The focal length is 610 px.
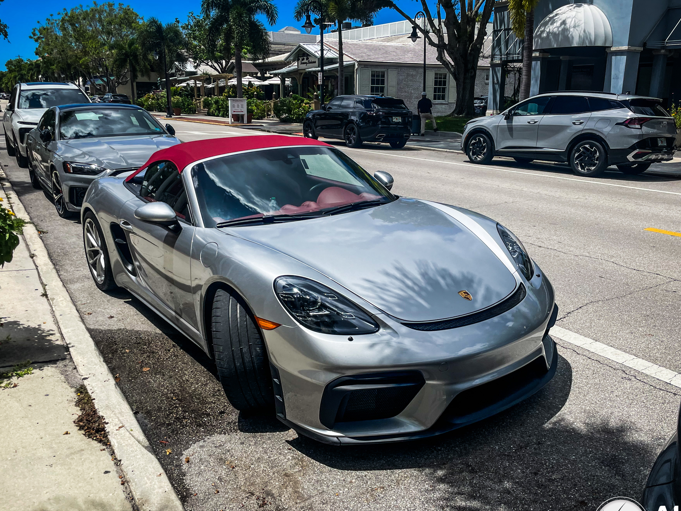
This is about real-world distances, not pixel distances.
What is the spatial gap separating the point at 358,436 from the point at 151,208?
207 cm

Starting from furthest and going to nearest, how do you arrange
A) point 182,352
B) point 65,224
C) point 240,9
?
point 240,9, point 65,224, point 182,352

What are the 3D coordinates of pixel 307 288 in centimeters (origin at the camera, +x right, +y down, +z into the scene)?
(-17, 16, 305)

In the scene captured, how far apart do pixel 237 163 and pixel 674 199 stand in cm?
901

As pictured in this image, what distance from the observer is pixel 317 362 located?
9.29 feet

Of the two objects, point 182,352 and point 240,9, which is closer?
point 182,352

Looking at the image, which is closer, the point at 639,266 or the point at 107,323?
the point at 107,323

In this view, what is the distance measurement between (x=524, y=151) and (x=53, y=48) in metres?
77.7

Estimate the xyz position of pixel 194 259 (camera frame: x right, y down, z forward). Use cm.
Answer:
(-89, 2, 373)

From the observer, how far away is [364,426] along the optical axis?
9.44 ft

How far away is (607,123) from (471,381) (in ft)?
39.0

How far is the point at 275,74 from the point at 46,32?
147ft

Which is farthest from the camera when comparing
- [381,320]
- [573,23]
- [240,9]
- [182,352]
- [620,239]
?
[240,9]

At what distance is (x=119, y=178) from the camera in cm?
569

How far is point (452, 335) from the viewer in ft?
9.51

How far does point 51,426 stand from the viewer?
3385 millimetres

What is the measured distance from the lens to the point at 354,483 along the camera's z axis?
2.91m

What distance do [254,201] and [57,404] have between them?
5.64 ft

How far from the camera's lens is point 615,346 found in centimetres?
430

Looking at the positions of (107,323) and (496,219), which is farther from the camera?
(496,219)

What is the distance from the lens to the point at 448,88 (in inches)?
1655

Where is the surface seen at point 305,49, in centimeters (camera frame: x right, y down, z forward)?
(-240, -1402, 4181)

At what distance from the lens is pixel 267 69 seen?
59.4 meters
